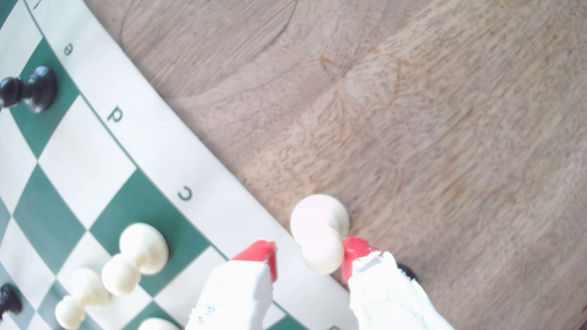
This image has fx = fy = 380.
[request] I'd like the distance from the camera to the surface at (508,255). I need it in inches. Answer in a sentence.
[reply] Looking through the camera, the surface at (508,255) is about 5.2 inches away.
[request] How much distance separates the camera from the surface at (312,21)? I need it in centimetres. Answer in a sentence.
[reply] Measured from the camera, the surface at (312,21) is 11.2 centimetres away.
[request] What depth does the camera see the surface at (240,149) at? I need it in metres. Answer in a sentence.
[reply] The estimated depth of the surface at (240,149) from the camera is 0.119 metres.
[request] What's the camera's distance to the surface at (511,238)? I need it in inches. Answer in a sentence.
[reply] The z-distance from the camera to the surface at (511,238) is 5.2 inches.
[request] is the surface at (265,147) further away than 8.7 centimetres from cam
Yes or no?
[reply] yes
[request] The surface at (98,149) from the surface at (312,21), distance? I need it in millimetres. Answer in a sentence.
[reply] The surface at (98,149) and the surface at (312,21) are 86 millimetres apart.
